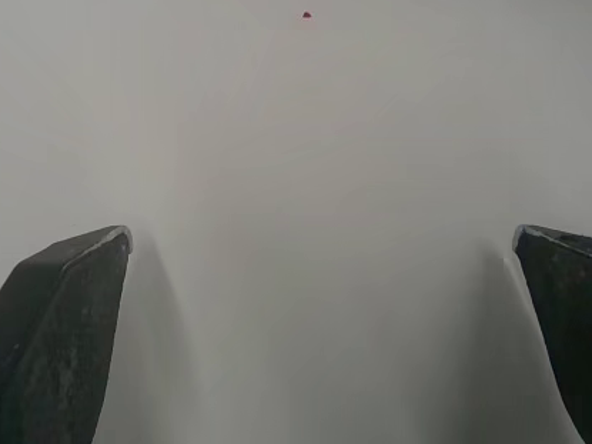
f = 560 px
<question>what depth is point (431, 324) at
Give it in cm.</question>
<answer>10.7 centimeters</answer>
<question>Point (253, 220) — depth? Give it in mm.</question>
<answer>116 millimeters</answer>
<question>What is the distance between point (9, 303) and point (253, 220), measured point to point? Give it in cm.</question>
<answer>5.6 centimeters</answer>
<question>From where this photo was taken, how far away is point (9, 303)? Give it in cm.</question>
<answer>6.6 centimeters</answer>
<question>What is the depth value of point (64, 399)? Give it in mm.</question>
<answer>69 millimeters</answer>
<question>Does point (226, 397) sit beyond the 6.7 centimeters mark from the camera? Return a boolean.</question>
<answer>True</answer>
